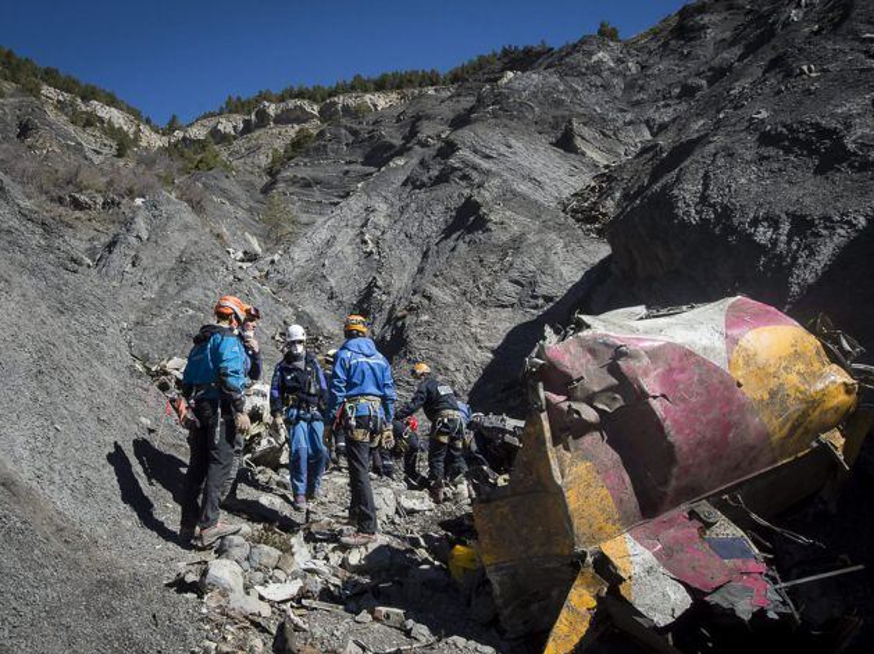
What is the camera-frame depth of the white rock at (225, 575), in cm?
369.1
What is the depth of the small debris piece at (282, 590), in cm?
386.7
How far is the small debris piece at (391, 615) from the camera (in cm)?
396.7
